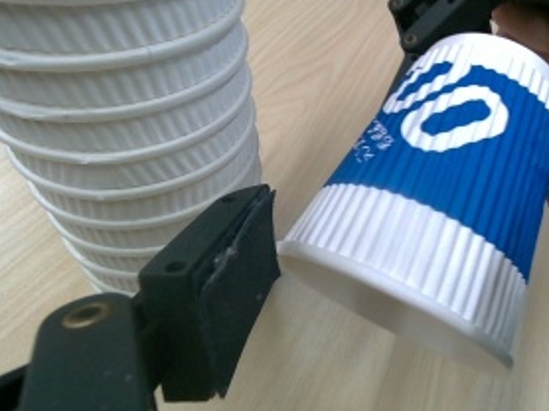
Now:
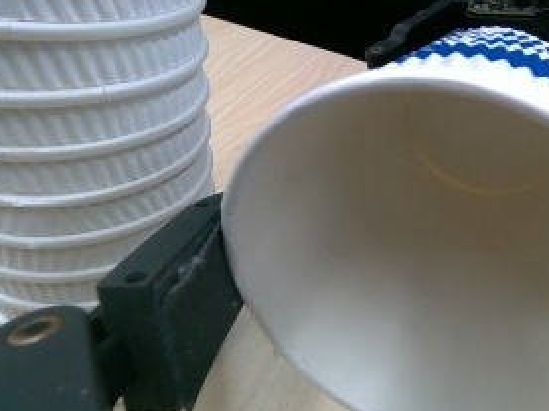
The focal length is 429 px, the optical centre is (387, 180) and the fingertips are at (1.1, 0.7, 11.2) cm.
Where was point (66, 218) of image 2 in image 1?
[127, 172]
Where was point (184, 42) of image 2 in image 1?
out of view
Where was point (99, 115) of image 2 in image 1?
[148, 75]
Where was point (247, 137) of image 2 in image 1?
[285, 81]
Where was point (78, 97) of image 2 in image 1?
[126, 58]
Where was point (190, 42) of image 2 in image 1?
out of view
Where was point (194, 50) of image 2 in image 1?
[231, 2]
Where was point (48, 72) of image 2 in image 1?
[97, 35]
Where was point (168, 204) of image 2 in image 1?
[217, 157]
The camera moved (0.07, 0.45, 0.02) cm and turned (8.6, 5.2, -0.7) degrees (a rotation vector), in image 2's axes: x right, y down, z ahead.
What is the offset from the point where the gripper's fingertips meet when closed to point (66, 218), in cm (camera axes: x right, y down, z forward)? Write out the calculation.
Same point in image 1: (127, 172)
Lens distortion: small
Corrected for the turn = (127, 172) rotated by (-8.6, -5.2, 0.7) degrees = (68, 235)
Disparity in y = 235 - 218 = 17 px
Pixels from centre = 235 - 180 = 55 px
Depth = (focal length * move down - pixels from centre * move ahead) / disparity = (429 * 0.45 - 55 * 0.02) / 17 = (193.05 - 1.1) / 17 = 191.95 / 17 = 11.3 cm
Right of the camera = (x - centre x) * depth / focal length = (66 - 387) * 11.3 / 429 = -8.5 cm
Down from the camera = (y - centre y) * depth / focal length = (218 - 180) * 11.3 / 429 = 1.0 cm
Offset = (right, down, depth) - fingertips = (-8.5, 1.0, 11.3) - (1.1, 0.7, 11.2) = (-9.6, 0.3, 0.1) cm
Between the fingers? no
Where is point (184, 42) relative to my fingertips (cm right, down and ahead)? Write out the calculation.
Same point in image 1: out of view, so can't triangulate
Depth ≈ 12.0 cm
Right of the camera = (x - centre x) * depth / focal length = (184 - 387) * 12.0 / 429 = -5.7 cm
Down from the camera = (y - centre y) * depth / focal length = (42 - 180) * 12.0 / 429 = -3.9 cm
Offset = (right, down, depth) - fingertips = (-5.7, -3.9, 12.0) - (1.1, 0.7, 11.2) = (-6.8, -4.6, 0.8) cm
Between the fingers? no
